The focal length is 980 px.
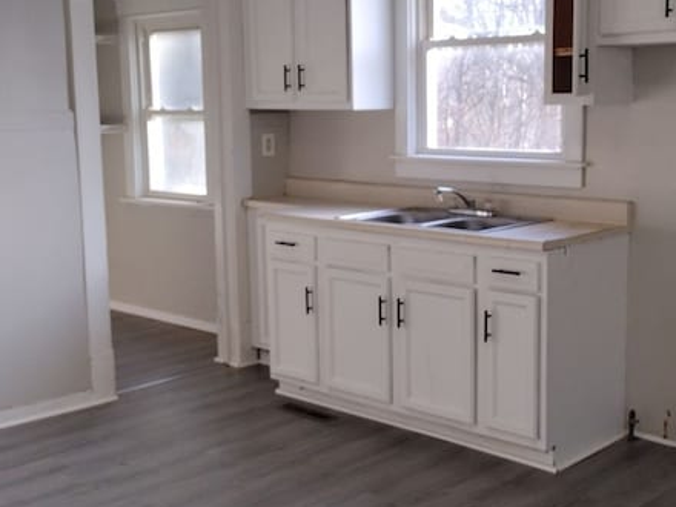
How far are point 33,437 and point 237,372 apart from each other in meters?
1.19

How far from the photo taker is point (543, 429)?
142 inches

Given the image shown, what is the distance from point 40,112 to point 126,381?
4.69 feet

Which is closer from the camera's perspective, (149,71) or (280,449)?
(280,449)

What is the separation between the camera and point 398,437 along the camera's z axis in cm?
408

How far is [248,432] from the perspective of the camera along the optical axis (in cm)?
420

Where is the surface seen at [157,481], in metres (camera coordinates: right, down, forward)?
(-0.67, 0.85, 3.70)

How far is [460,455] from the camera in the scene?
385 cm

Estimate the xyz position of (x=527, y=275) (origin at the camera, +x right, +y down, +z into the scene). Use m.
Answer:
(0.69, 0.08, 3.57)

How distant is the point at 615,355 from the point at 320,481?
50.6 inches

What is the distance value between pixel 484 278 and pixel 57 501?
1740 millimetres

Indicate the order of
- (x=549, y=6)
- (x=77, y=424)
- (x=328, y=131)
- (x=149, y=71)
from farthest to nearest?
(x=149, y=71) → (x=328, y=131) → (x=77, y=424) → (x=549, y=6)

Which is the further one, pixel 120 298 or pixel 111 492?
pixel 120 298

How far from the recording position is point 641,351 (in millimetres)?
3925

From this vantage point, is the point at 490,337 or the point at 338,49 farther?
the point at 338,49

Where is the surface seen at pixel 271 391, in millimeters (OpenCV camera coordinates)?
(-320, 662, 4774)

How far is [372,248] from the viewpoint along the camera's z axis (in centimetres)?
411

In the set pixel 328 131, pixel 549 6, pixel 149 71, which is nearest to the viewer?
pixel 549 6

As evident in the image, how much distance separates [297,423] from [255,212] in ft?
4.22

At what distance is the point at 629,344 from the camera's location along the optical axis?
13.0 feet

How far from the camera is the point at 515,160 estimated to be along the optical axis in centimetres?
423

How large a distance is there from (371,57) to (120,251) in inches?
106

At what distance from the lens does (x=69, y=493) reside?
3.62m
